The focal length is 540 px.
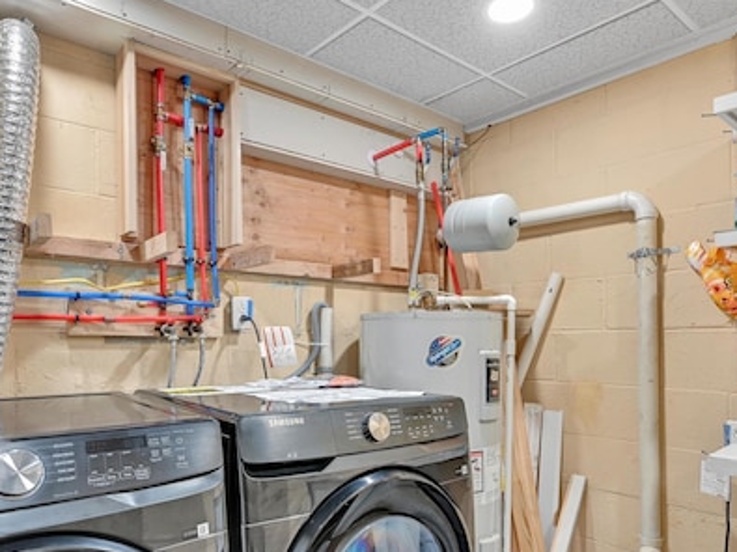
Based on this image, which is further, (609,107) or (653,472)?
(609,107)

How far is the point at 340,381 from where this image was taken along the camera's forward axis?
6.55 ft

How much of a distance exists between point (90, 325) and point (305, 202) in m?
1.09

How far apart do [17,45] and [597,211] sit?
2.17 meters

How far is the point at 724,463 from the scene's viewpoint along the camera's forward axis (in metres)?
1.71

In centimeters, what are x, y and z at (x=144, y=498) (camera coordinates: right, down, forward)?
(-42, 42, 96)

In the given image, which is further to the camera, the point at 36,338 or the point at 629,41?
the point at 629,41

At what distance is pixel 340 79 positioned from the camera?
8.19ft

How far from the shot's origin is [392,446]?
1.38 m

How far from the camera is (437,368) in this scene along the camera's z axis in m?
2.10

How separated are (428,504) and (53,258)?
1395 millimetres

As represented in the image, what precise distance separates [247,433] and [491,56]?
1.86 metres

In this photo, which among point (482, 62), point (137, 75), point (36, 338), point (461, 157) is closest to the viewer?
point (36, 338)

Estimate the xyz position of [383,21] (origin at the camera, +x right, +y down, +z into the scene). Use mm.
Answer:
(47, -908, 2093)

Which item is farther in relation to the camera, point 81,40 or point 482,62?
point 482,62

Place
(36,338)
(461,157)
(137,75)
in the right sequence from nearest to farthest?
(36,338) → (137,75) → (461,157)

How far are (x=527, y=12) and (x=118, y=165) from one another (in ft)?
4.99

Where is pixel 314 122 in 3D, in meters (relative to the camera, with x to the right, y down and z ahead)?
(-0.25, -0.66, 2.47)

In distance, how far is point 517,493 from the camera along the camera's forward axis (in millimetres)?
2362

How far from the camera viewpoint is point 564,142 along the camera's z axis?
2649mm

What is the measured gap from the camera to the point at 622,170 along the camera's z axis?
8.01 feet

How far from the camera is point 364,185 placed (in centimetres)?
275

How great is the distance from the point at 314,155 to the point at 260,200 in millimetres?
327
